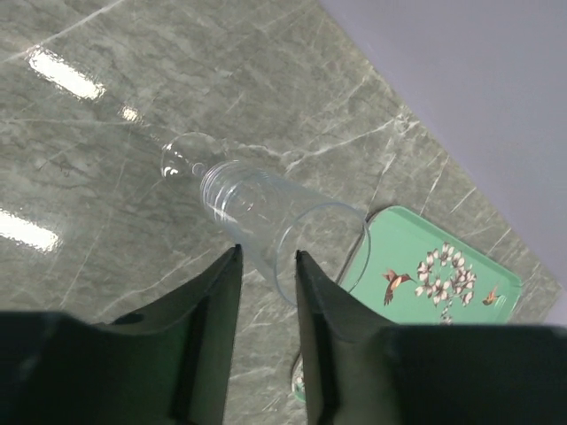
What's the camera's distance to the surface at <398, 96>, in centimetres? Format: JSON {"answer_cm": 43.9}
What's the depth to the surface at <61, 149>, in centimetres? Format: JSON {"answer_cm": 29.7}
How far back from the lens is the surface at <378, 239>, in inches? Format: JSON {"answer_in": 19.1}
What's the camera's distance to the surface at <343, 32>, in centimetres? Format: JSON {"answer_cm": 38.3}
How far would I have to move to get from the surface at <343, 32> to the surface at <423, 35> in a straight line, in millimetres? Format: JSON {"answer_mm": 90}
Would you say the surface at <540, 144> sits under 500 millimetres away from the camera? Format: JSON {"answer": true}
